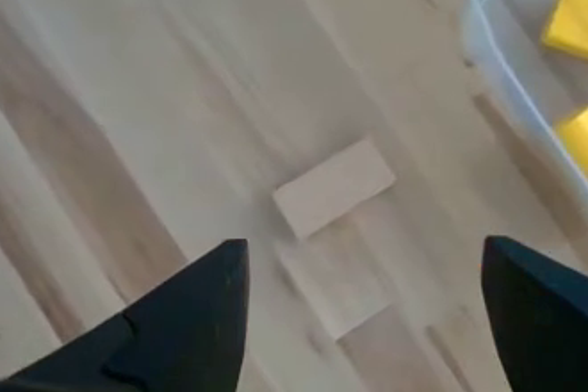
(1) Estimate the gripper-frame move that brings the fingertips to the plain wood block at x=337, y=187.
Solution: 0.001m to the right; 0.065m down; 0.185m forward.
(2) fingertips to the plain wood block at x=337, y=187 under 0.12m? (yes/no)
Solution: No.
